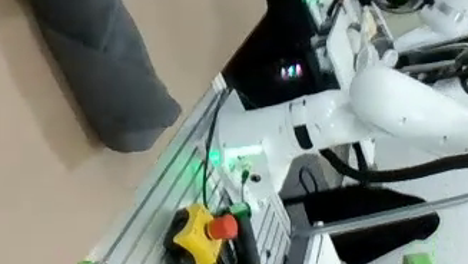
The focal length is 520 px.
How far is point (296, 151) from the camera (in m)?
0.999
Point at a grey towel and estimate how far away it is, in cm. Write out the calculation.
Location: (92, 35)
Edge pixels: (58, 65), (135, 26)
Size in pixels = √((135 - 58)² + (65 - 26)²) = 86 px
Actual size ≈ 7.9 cm
Depth = focal length × actual size / size in pixels = 520 × 7.9 / 86 = 47.8 cm
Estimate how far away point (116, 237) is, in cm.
69.0
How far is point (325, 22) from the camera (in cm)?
219.1
